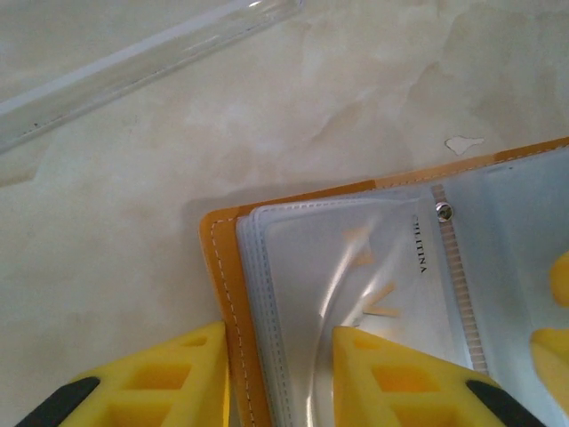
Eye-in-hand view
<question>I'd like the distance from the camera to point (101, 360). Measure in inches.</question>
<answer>3.7</answer>
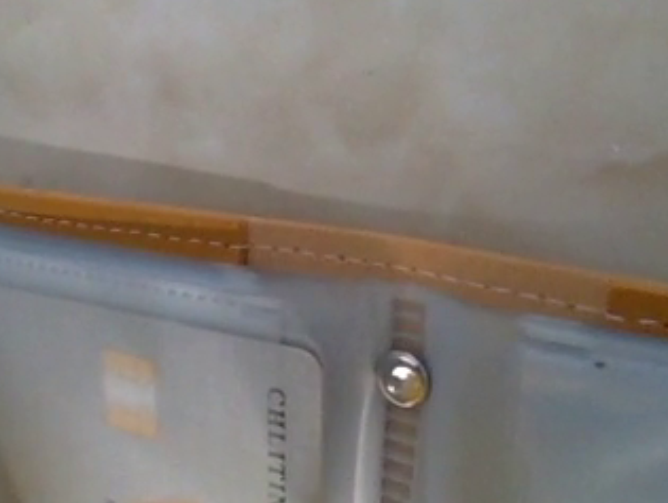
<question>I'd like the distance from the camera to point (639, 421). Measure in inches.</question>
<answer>3.4</answer>
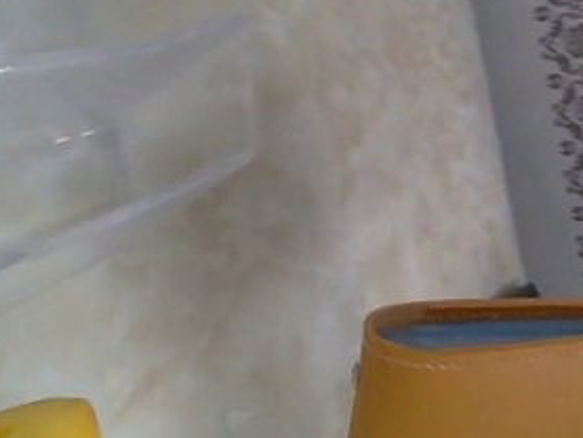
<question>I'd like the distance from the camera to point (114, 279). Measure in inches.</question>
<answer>9.0</answer>
